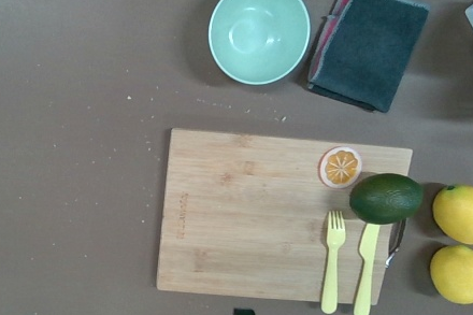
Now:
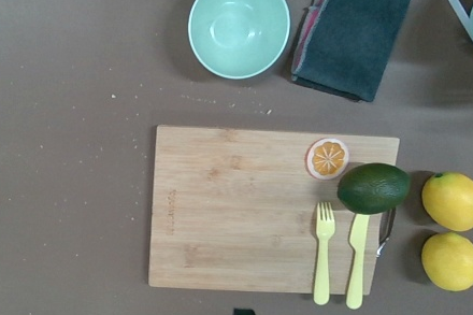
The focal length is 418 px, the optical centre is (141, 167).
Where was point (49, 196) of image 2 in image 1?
[61, 195]
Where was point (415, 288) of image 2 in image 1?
[423, 300]
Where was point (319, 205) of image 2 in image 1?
[331, 214]
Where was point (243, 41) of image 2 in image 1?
[261, 47]
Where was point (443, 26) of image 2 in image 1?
[459, 39]
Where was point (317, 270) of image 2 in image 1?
[326, 279]
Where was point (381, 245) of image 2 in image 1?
[390, 256]
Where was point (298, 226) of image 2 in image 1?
[308, 234]
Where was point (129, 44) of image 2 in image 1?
[147, 46]
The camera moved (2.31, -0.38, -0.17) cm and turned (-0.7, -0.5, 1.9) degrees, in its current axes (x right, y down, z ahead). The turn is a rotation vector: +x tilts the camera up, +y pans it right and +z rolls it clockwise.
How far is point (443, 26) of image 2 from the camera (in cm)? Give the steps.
In image 1: (459, 39)
Lens distortion: too large to triangulate
Estimated depth ≈ 53.2 cm
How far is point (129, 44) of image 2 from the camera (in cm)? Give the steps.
In image 1: (147, 46)
Lens distortion: small
Without the rotation = (147, 46) rotated by (0.7, 0.5, -1.9) degrees = (147, 40)
Shift in x = 147 − 129 = 18 px
Pixels from centre = 147 − 141 = 6 px
Depth = (focal length × move right − pixels from centre × move ahead) ÷ shift = (418 × 2.31 − 6 × (-0.17)) ÷ 18 = (965.58 − (-1.02)) ÷ 18 = 966.6 ÷ 18 = 53.7 cm
